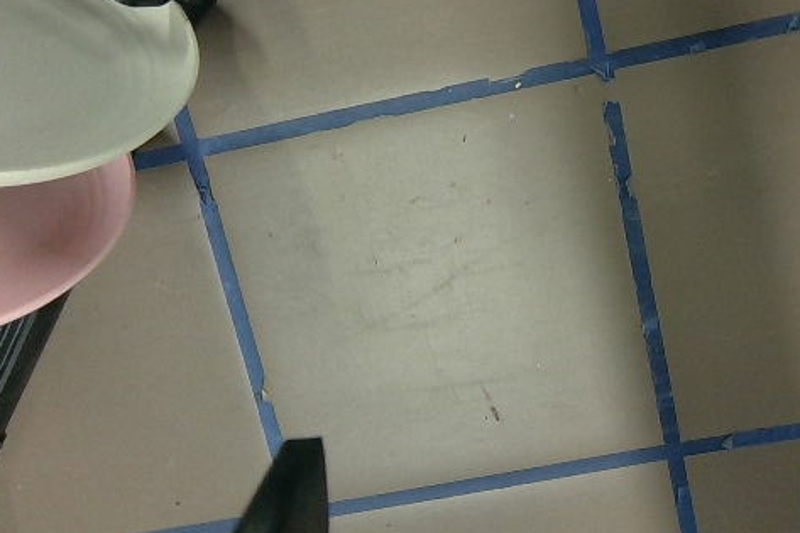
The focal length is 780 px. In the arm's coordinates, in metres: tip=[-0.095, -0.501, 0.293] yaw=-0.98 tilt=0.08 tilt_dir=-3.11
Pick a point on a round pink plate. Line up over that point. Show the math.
Round pink plate: at (29, 241)
Going straight down, the gripper lands at: (542, 182)
Error right in the image ≈ -0.244 m
Error up in the image ≈ -0.011 m
Image right, in the arm's axes = (cos(yaw), sin(yaw)) = (cos(-0.98), sin(-0.98)) = (0.557, -0.830)
Image up, in the arm's axes = (-sin(yaw), cos(yaw)) = (0.830, 0.557)
Move = error right · image right + error up · image up = -0.244 · (0.557, -0.830) + (-0.011) · (0.830, 0.557) = (-0.145, 0.196) m
Goal = tip + move = (-0.095, -0.501) + (-0.145, 0.196) = (-0.240, -0.305) m
Distance to move = √((-0.145)² + 0.196²) = 0.244 m
Lined up before the move (within 0.02 m)? 0.244 ≥ 0.02, so no
